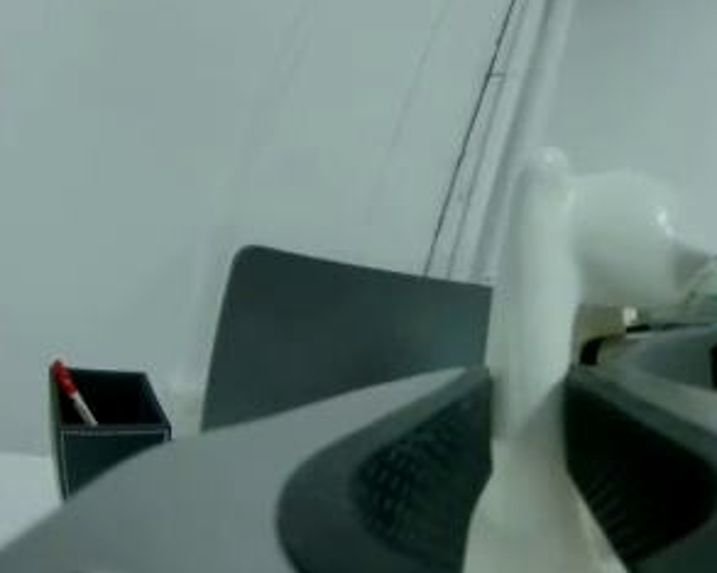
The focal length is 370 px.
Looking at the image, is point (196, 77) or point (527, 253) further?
point (196, 77)

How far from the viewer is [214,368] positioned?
1.316 feet

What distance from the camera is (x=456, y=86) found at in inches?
31.81

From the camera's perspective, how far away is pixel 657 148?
0.759 meters

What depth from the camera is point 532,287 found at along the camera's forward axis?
0.105 metres

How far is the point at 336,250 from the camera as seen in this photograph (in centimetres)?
76.6

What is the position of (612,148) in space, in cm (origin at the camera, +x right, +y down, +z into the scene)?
(72.8, -38.8, 84.8)

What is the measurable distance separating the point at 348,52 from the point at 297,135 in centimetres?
18.5

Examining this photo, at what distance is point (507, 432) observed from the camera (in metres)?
0.114

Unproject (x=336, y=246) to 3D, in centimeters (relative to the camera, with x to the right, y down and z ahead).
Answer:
(-4.4, -7.8, 76.1)

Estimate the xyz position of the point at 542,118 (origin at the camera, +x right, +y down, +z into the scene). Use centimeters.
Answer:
(53.4, -50.4, 94.3)

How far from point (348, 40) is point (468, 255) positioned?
1.811 feet

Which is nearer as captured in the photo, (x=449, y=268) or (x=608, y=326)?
(x=608, y=326)

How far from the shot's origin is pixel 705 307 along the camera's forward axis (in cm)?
15.2

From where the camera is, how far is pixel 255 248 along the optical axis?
1.268 feet

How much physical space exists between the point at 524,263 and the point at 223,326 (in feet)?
1.128

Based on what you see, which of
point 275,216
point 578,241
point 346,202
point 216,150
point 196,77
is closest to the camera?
point 578,241

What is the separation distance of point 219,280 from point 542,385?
600 mm

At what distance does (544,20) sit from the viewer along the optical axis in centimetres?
91.4

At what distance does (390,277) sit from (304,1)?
1.567 ft

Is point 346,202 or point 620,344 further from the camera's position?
point 346,202

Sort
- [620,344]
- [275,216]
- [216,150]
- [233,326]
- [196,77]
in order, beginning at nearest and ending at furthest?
[620,344] < [233,326] < [196,77] < [216,150] < [275,216]

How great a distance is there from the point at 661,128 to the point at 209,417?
1205mm
